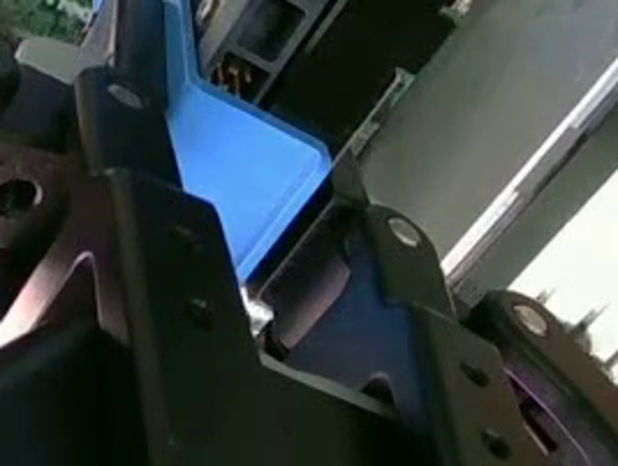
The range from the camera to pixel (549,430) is 5 inches.
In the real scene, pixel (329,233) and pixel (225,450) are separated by 3 inches, point to point.
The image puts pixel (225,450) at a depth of 3 inches.
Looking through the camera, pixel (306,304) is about 5 inches away.
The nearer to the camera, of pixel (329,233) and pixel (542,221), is pixel (329,233).
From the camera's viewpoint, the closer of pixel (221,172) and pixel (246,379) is pixel (246,379).
